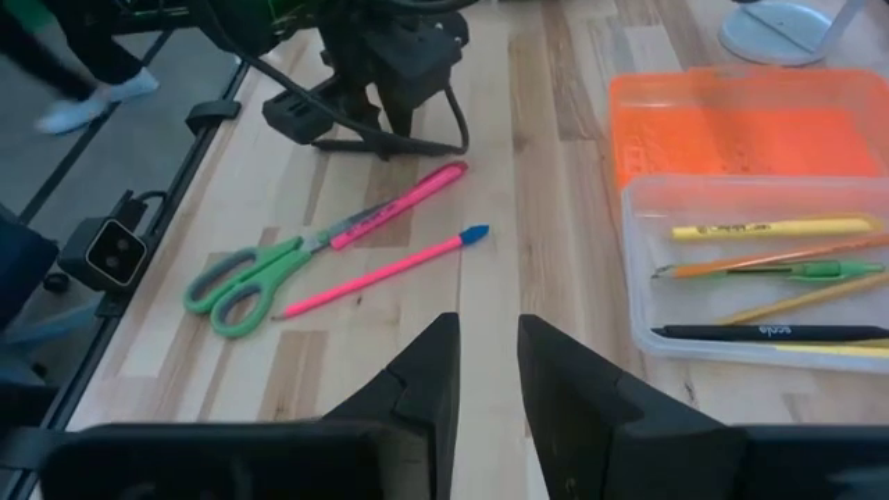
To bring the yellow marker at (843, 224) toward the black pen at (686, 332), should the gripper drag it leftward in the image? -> Yes
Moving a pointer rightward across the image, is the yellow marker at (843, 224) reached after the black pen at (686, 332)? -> Yes
